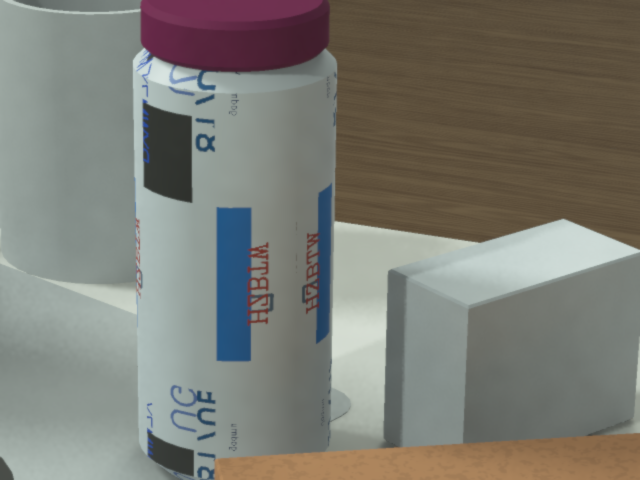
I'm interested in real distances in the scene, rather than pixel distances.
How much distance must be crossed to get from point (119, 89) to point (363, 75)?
9.701 ft

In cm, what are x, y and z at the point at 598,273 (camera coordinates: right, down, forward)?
(8.8, 1.1, 72.1)

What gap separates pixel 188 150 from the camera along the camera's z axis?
0.659 meters

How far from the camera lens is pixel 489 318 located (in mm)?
695

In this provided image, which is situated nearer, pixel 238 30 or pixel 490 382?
pixel 238 30

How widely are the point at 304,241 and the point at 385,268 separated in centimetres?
20.2

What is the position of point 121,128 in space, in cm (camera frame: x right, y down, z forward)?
(-7.3, -4.1, 83.6)

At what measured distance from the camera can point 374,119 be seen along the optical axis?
3559 mm

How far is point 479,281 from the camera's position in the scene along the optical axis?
70.6cm

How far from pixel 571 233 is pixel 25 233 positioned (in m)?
0.226

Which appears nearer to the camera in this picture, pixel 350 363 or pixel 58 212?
pixel 350 363

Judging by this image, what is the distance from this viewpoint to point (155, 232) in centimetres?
67.7

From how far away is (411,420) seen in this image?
2.370ft

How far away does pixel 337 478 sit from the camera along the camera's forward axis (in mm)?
642

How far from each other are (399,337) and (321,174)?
7.1cm

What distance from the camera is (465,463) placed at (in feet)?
2.139

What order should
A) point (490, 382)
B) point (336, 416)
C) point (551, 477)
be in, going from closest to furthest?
point (551, 477) < point (490, 382) < point (336, 416)
